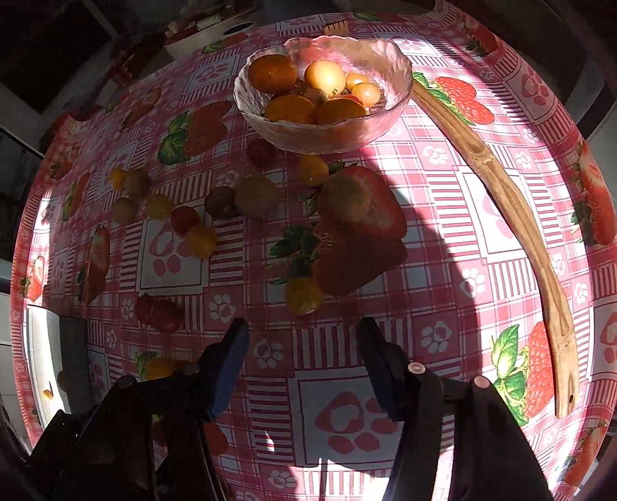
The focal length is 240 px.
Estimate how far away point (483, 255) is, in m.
0.118
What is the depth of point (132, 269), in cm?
16.5
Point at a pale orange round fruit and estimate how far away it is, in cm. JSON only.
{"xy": [270, 72], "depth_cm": 12.6}
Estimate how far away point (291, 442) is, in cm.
11.4
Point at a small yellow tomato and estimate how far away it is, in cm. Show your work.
Location: (313, 169)
Endpoints: (299, 171), (329, 171)
Span in the image = 329 - 299 = 30 px
Actual span: about 1.8 cm
Depth = focal length * actual span / span in the image = 240 * 1.8 / 30 = 14.4 cm
